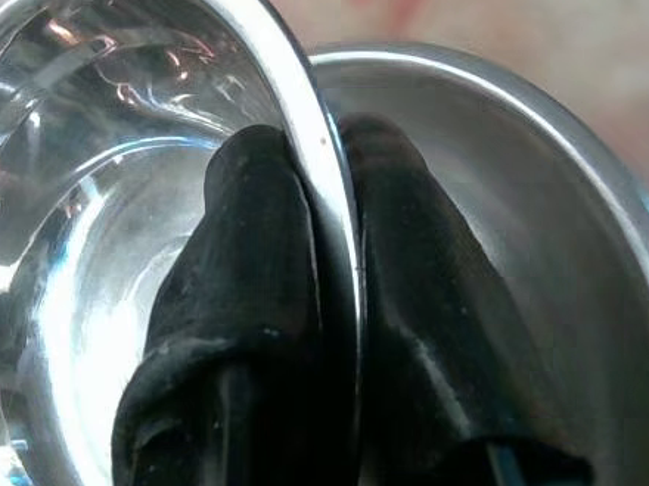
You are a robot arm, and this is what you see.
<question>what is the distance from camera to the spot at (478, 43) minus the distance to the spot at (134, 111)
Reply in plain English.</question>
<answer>by 0.045 m</answer>
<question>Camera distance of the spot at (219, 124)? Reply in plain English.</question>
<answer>Somewhere near 0.127 m.</answer>
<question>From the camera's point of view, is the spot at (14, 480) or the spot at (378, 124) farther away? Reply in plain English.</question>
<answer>The spot at (14, 480) is further away.</answer>
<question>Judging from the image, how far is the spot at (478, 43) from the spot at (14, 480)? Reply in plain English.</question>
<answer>About 0.175 m apart.</answer>
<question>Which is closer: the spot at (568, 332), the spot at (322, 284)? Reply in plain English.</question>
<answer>The spot at (322, 284).</answer>
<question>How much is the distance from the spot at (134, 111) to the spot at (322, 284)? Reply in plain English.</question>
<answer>They're about 0.090 m apart.</answer>
